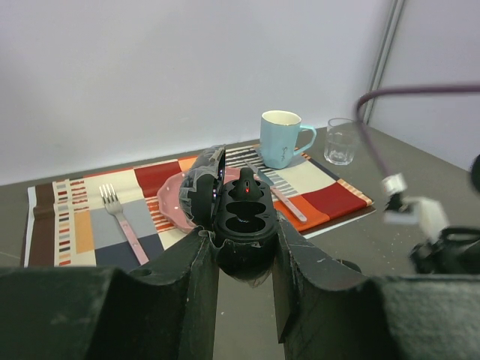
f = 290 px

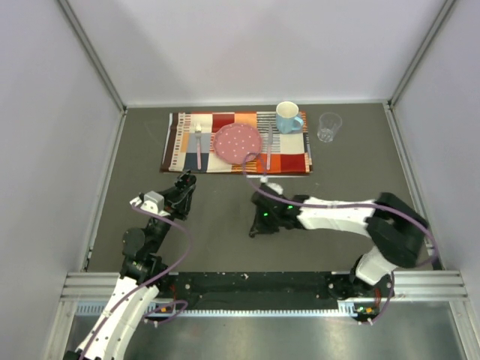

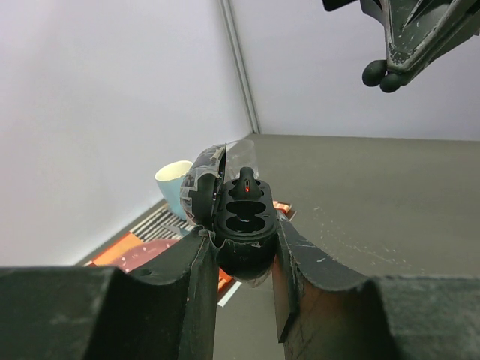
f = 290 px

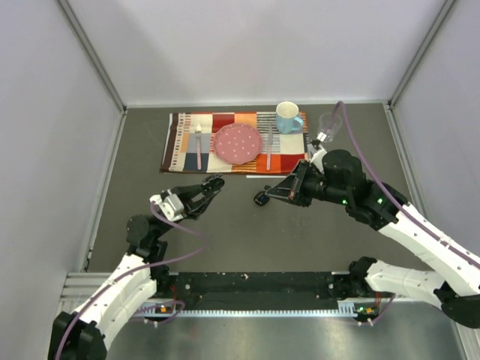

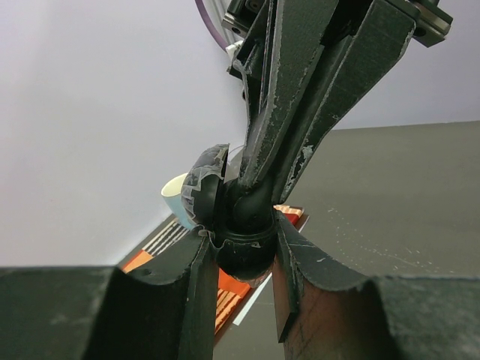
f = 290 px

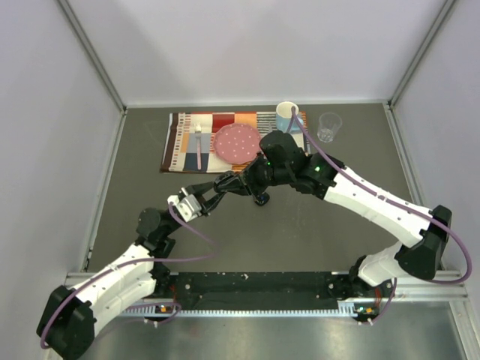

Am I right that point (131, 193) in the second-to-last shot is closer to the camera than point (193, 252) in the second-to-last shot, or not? nope
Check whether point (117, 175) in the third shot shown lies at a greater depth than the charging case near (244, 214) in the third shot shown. yep
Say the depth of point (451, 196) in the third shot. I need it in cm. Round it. roughly 51 centimetres
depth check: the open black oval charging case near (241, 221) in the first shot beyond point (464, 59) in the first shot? nope
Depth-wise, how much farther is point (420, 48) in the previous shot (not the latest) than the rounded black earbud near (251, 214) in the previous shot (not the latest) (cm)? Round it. roughly 52 centimetres
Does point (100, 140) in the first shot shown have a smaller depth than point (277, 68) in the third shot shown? yep
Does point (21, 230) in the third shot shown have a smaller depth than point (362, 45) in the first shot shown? yep
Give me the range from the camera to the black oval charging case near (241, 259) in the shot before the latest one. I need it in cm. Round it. roughly 11 centimetres
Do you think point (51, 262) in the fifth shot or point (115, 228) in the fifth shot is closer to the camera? point (51, 262) in the fifth shot
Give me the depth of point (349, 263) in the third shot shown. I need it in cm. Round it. roughly 44 centimetres
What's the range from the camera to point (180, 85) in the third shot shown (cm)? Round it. roughly 80 centimetres
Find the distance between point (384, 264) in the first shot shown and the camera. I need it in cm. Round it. roughly 44 centimetres
